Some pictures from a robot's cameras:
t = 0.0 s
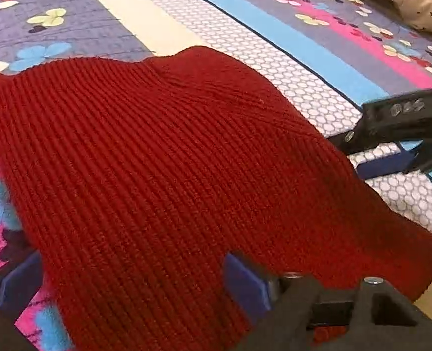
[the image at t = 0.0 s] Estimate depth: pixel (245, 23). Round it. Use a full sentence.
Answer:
The camera depth at pixel (245, 23) is 64 centimeters.
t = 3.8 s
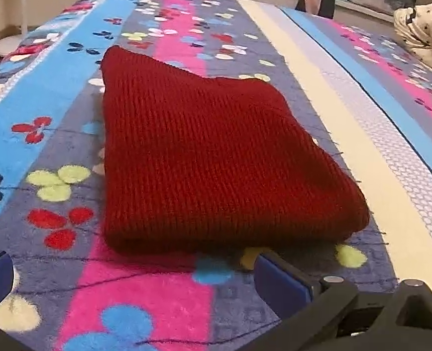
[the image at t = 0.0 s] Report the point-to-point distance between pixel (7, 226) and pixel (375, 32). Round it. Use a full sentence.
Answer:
Going straight from pixel (7, 226) to pixel (375, 32) covers 88 centimeters.
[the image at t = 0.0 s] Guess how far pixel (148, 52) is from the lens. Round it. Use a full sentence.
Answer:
The depth of pixel (148, 52) is 50 centimeters.
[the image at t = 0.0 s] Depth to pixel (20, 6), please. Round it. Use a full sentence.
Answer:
Pixel (20, 6) is at a depth of 57 centimeters.
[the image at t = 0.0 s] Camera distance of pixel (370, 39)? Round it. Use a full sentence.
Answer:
Pixel (370, 39) lies at roughly 75 centimeters from the camera.
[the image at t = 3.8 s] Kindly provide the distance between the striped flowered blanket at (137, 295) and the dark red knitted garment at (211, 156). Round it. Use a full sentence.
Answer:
The distance of the striped flowered blanket at (137, 295) from the dark red knitted garment at (211, 156) is about 15 centimeters.
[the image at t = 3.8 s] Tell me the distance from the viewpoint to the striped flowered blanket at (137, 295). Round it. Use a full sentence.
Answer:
The striped flowered blanket at (137, 295) sits 30 centimeters from the camera.
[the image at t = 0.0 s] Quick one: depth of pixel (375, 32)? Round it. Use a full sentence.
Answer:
The camera sees pixel (375, 32) at a depth of 81 centimeters.
